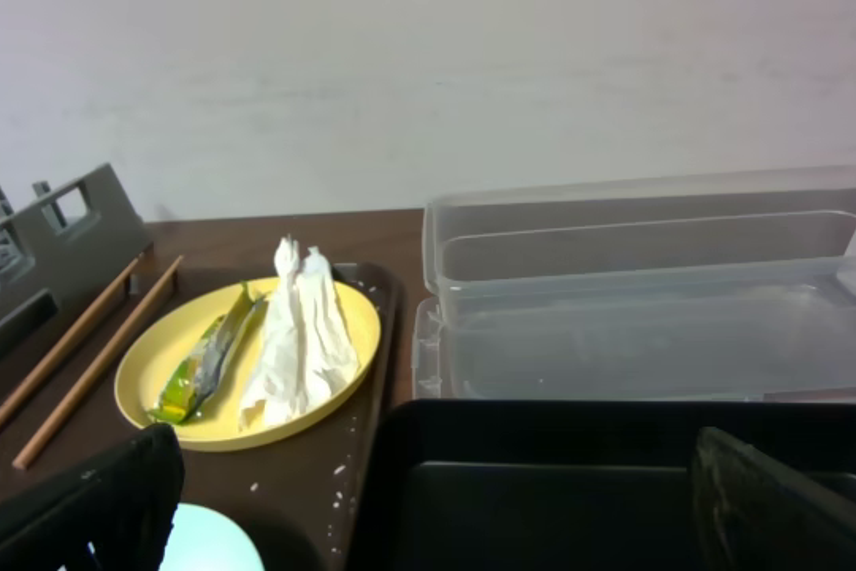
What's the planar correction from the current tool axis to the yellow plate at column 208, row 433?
138 mm left; 147 mm down.
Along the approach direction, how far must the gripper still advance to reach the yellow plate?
180 mm.
